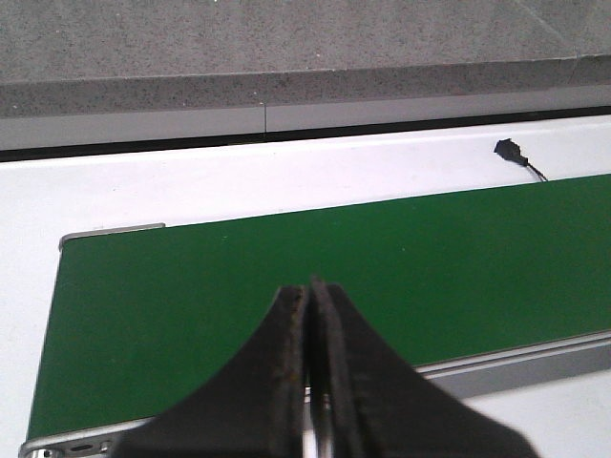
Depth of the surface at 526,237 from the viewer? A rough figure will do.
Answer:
Looks like 0.39 m.
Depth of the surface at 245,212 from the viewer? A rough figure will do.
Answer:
Looks like 0.49 m.
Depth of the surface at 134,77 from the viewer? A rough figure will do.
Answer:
Looks like 0.48 m.
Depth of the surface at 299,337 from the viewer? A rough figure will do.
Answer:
Looks like 0.09 m.
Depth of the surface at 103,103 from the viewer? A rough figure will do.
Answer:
Looks like 0.49 m.
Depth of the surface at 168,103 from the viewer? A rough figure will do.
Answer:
Looks like 0.51 m.
